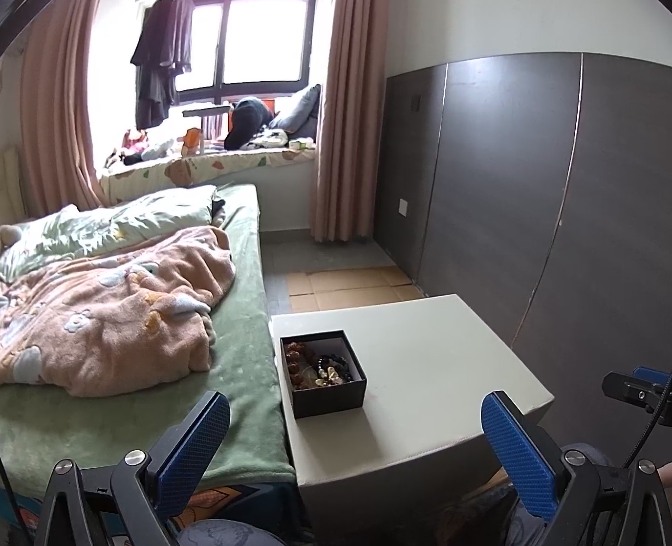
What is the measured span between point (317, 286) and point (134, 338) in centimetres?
119.8

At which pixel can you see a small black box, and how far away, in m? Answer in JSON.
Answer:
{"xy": [327, 398], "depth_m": 0.372}

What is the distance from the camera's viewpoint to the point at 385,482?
334 millimetres

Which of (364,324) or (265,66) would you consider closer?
(364,324)

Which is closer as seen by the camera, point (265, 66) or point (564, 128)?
point (564, 128)

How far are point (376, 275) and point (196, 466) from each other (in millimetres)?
1648

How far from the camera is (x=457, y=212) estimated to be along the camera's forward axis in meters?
1.19

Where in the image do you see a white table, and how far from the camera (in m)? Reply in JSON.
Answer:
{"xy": [430, 357], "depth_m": 0.500}

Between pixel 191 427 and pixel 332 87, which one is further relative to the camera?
pixel 332 87

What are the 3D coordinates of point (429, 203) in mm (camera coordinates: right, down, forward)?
(452, -350, 1404)

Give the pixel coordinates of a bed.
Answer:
[234,405]

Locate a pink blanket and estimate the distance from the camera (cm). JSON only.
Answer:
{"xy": [97, 317], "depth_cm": 42.1}

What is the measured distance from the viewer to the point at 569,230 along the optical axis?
65.2 cm

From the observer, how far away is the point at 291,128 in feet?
6.26

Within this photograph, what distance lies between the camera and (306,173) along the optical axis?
6.170 feet

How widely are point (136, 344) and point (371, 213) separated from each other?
1801mm

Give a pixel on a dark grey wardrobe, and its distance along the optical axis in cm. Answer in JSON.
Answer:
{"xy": [571, 200], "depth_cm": 63.1}

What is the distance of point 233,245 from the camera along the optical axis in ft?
3.01

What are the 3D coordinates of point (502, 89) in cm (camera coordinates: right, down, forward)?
(56.9, -67.5, 80.6)

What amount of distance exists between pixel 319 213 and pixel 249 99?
1.05m

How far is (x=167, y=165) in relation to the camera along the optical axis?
1611 mm

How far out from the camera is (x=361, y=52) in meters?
1.44
